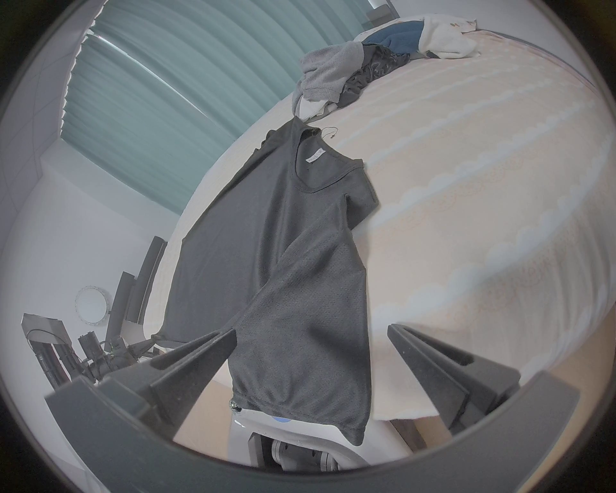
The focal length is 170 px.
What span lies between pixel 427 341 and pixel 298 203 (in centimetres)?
18.8

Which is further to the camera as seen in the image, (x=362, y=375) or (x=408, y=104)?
(x=408, y=104)

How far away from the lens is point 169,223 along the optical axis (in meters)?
2.052

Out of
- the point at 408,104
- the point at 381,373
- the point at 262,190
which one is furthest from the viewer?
the point at 262,190

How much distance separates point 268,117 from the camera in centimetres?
75.4

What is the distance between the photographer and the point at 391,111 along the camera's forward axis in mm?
189

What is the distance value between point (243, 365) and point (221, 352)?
9.2 cm

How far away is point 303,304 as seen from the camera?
13.1 centimetres

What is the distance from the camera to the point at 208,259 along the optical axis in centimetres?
31.6

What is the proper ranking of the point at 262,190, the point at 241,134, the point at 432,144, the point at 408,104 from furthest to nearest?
the point at 241,134, the point at 262,190, the point at 408,104, the point at 432,144

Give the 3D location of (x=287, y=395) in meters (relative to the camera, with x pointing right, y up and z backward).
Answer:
(-0.016, -0.122, -0.106)

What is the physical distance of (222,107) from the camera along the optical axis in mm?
1151

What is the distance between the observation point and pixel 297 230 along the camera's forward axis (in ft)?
0.613

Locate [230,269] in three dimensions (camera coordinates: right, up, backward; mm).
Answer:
(-117, -36, -240)

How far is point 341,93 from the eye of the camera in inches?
10.25

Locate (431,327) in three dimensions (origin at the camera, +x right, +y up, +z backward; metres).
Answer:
(0.074, -0.049, -0.079)

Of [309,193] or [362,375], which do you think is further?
[309,193]

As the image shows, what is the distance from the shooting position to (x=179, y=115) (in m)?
1.102

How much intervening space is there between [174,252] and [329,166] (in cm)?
79.0

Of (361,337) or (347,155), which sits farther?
(347,155)

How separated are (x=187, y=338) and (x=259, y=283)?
0.227 m

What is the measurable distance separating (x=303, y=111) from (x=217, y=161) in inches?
44.16

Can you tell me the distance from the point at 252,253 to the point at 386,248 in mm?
167
